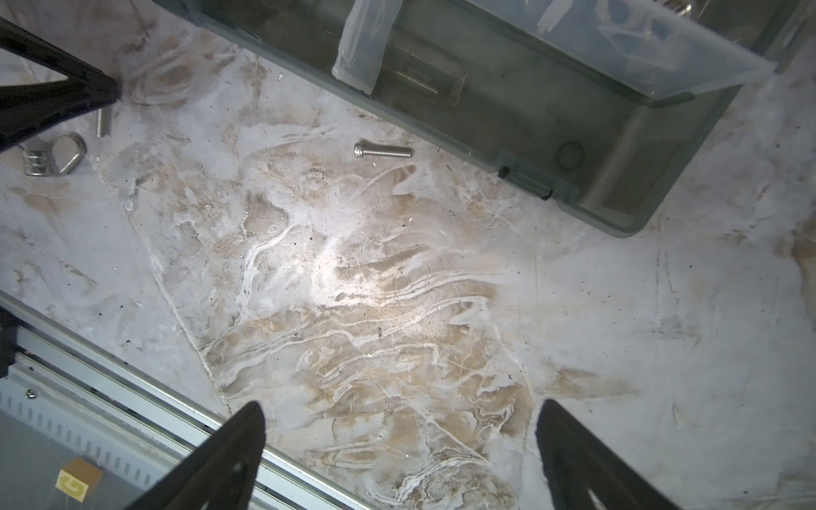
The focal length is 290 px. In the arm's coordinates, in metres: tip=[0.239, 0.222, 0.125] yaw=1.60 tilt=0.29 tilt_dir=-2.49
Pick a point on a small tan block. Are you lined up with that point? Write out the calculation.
Small tan block: pixel (80, 483)
Spot straight below the gripper: (426, 291)
Offset right in the image ≈ -0.337 m
Offset up in the image ≈ -0.199 m
Image right, in the arm's axes = (cos(yaw), sin(yaw)) = (cos(1.60), sin(1.60)) = (-0.029, 1.000)
Image up, in the arm's axes = (-sin(yaw), cos(yaw)) = (-1.000, -0.029)
Move = offset right × image right + offset up × image up = -0.337 × (-0.029, 1.000) + (-0.199) × (-1.000, -0.029) = (0.209, -0.331) m
Target = tip + move = (0.239, 0.222) + (0.209, -0.331) = (0.448, -0.109) m
Length of the move = √(0.209² + (-0.331)²) = 0.391 m
Lined up (within 0.02 m)? 0.391 ≥ 0.02, so no
